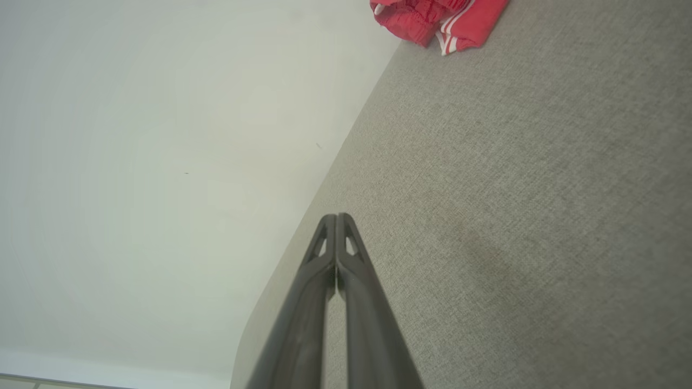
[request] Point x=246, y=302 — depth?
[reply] 81 cm.
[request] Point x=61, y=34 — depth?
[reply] 40 cm.
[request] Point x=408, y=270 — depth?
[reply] 21 cm.
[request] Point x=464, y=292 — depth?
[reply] 16 cm.
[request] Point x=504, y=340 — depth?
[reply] 13 cm.
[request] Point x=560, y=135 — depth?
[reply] 14 cm.
